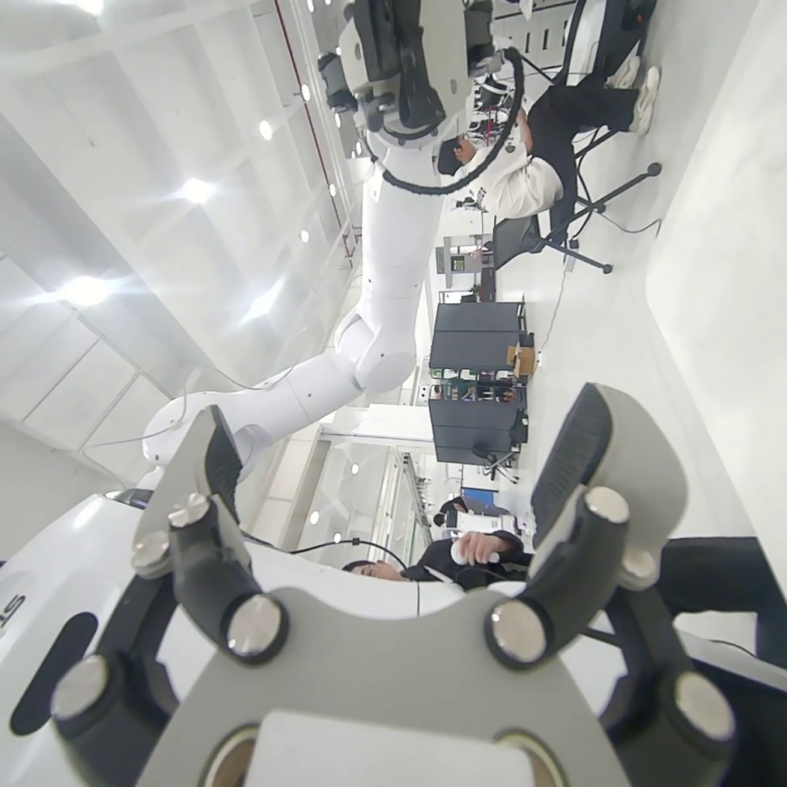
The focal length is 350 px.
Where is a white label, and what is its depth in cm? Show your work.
Position in the image: (313, 766)
Endpoints: (251, 764), (530, 764)
Size in the image = 530 - 251 = 279 px
Actual size ≈ 3.7 cm
Depth = focal length · actual size / size in the image = 350 · 3.7 / 279 = 4.6 cm
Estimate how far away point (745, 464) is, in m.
0.228
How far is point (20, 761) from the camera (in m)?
0.229
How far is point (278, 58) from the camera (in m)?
4.538
